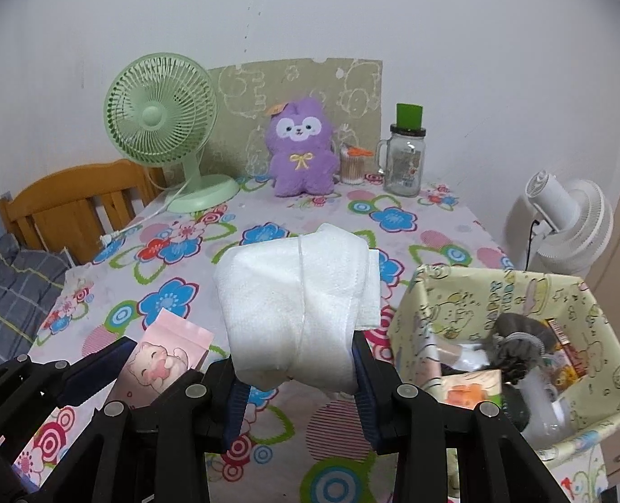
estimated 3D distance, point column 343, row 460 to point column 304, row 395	2.7 in
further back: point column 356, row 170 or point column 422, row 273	point column 356, row 170
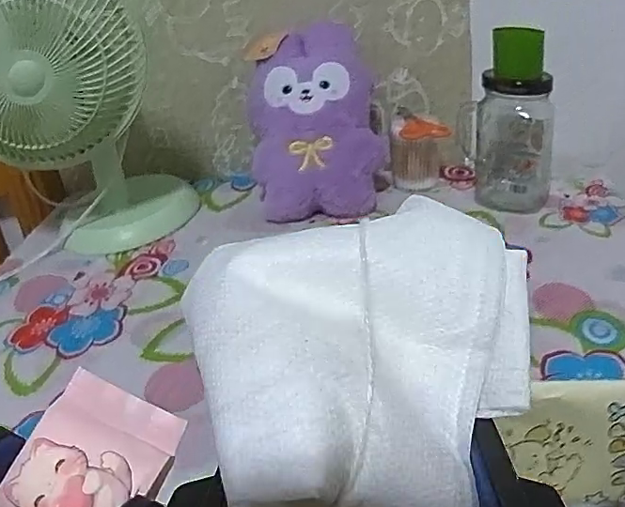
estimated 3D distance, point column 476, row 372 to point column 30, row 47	19.3 in
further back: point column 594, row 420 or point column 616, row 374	point column 616, row 374
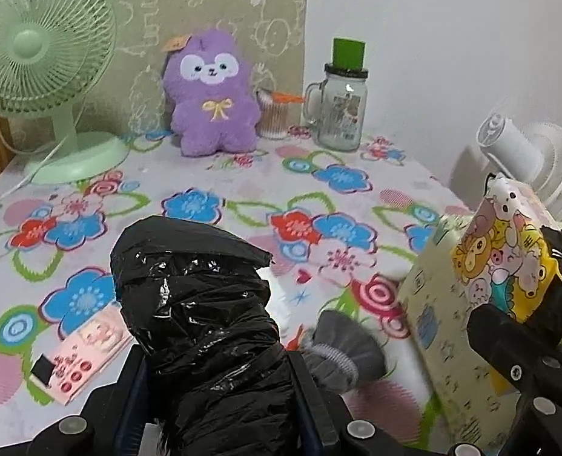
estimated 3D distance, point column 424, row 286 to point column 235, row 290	7.8 in
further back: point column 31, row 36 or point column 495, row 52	point column 495, row 52
